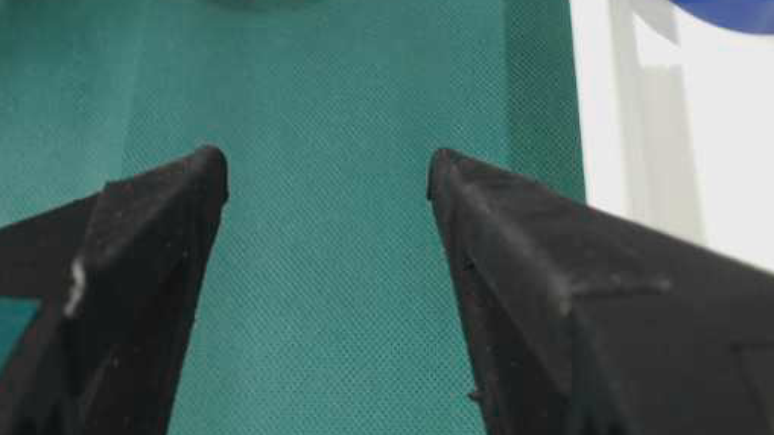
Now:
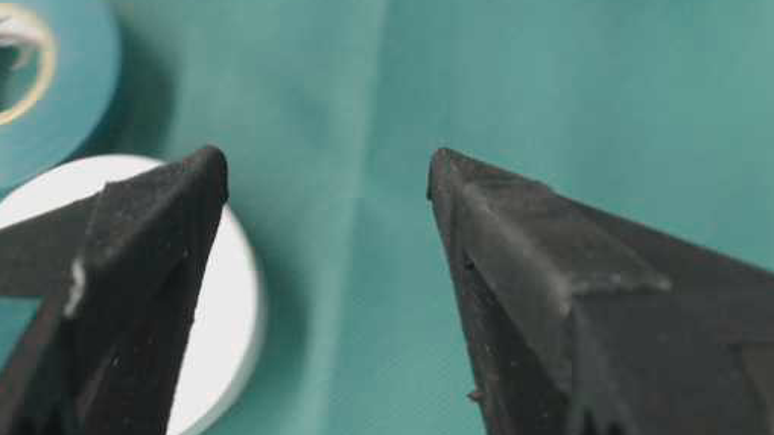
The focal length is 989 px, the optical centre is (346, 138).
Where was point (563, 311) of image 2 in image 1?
on the gripper
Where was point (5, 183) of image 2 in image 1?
out of view
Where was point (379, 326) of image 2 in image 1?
out of view
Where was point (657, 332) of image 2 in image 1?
on the gripper
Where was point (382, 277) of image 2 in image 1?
hidden
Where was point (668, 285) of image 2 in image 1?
on the gripper
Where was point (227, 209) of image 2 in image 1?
out of view
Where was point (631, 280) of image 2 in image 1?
on the gripper
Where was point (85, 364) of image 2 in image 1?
on the gripper
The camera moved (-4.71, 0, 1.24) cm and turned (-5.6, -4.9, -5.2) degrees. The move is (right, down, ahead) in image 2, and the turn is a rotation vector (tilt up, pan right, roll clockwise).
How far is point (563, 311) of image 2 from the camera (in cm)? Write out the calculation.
In image 1: it moves with the camera, so can't triangulate
Depth ≈ 9.7 cm
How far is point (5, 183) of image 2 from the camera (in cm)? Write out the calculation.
In image 1: out of view, so can't triangulate
Depth ≈ 25.9 cm
